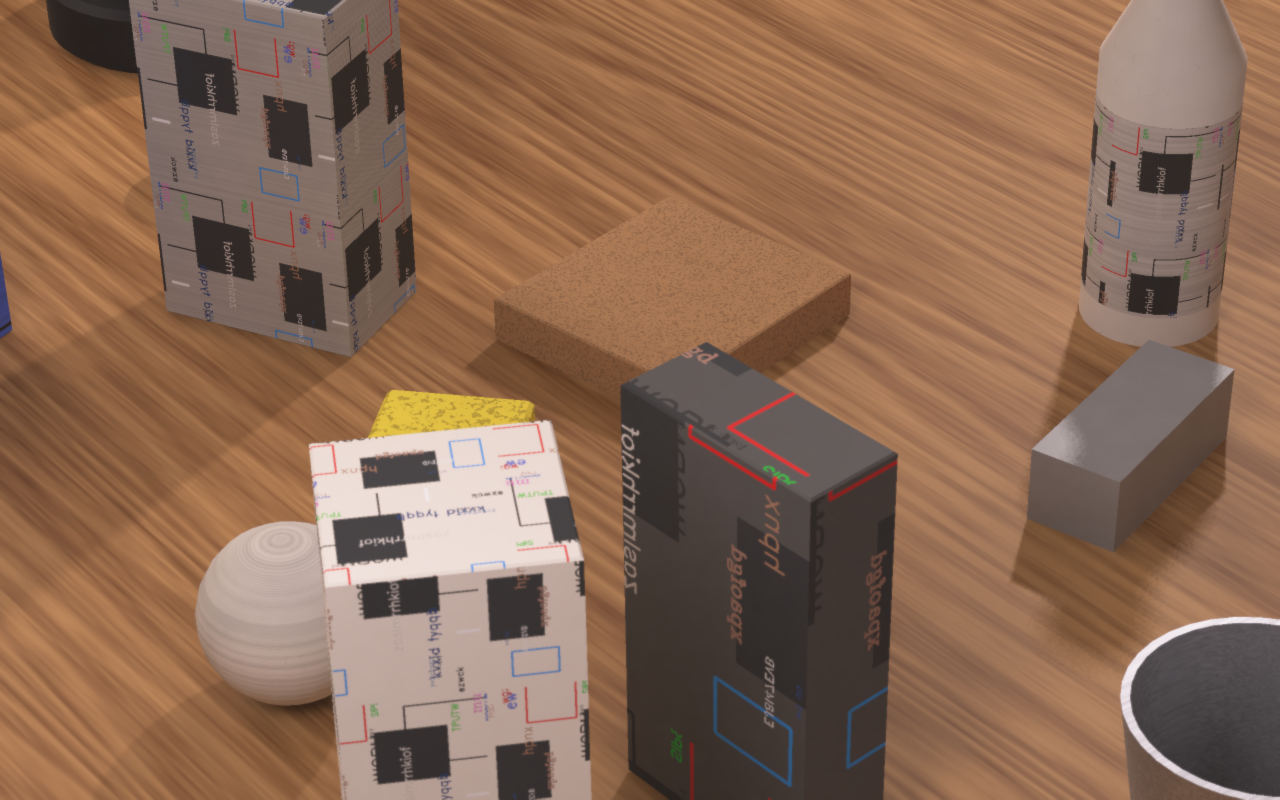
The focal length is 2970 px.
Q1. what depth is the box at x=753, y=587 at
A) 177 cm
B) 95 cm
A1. B) 95 cm

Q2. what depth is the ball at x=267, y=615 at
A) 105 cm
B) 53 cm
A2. A) 105 cm

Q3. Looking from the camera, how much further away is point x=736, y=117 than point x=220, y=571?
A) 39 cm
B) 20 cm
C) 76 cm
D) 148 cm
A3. A) 39 cm

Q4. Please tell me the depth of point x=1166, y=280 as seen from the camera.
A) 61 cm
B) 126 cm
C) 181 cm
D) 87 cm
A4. B) 126 cm

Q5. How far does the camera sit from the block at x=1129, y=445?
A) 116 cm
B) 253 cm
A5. A) 116 cm

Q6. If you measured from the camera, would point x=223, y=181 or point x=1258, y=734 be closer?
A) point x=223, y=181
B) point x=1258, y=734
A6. B) point x=1258, y=734

